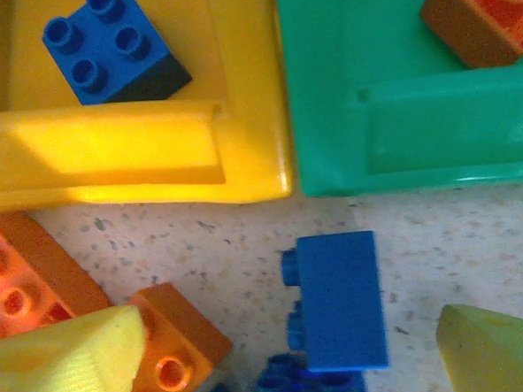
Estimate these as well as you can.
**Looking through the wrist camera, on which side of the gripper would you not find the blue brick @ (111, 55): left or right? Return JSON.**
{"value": "right"}

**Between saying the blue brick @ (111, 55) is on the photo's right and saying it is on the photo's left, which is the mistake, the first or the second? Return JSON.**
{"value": "the first"}

